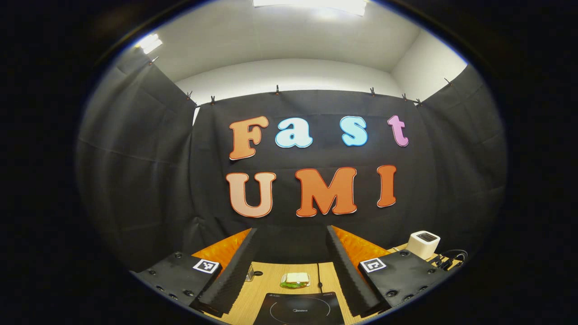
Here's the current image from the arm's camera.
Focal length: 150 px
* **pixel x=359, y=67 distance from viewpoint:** 65.2 inches
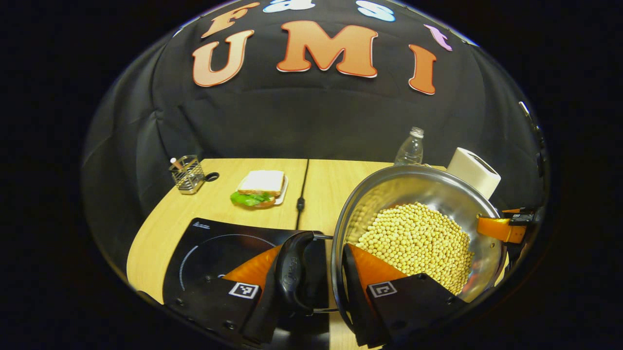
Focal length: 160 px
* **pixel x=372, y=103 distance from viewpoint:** 18.2 inches
